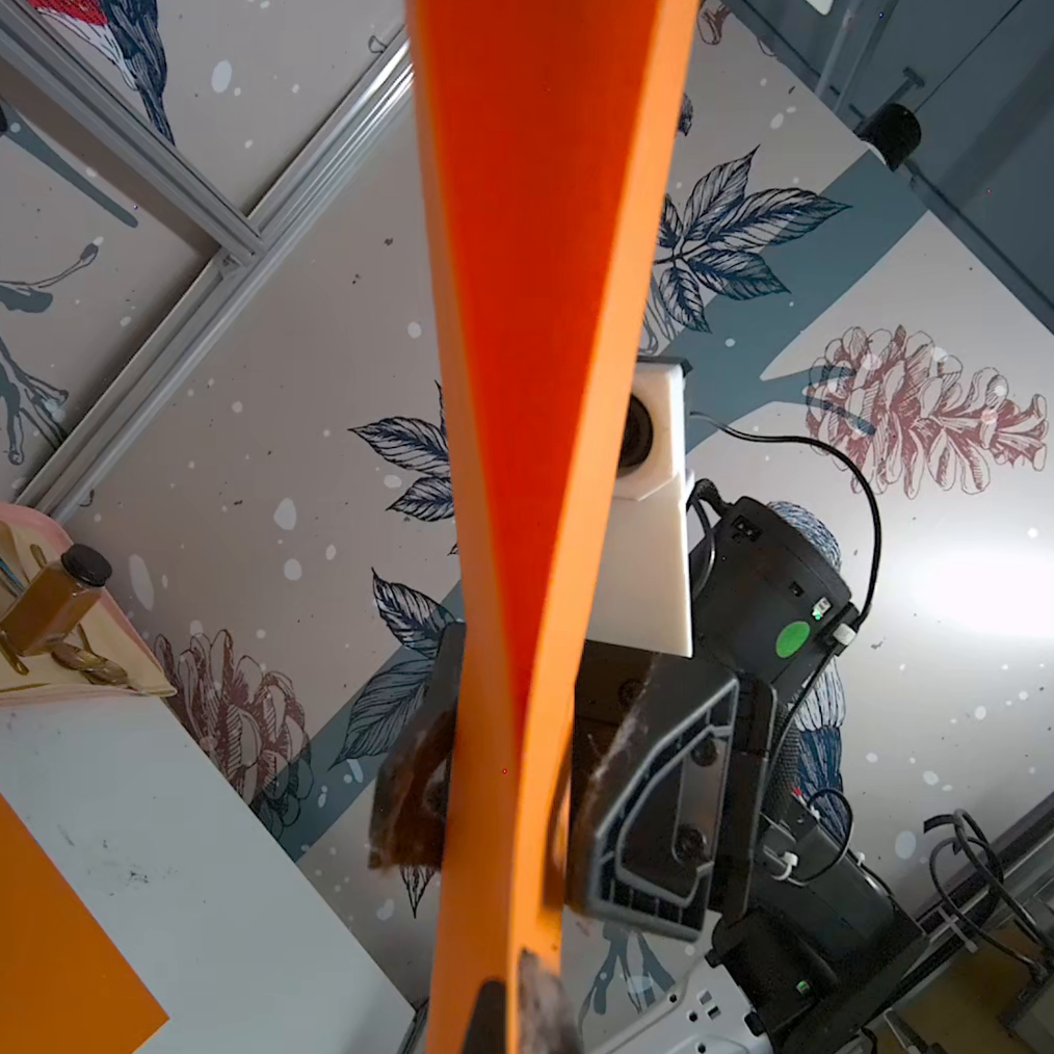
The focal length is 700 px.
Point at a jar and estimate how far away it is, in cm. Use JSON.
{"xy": [62, 593], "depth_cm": 65.9}
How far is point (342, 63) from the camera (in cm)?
75.5
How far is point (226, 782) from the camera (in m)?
0.792
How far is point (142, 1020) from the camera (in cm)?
51.9
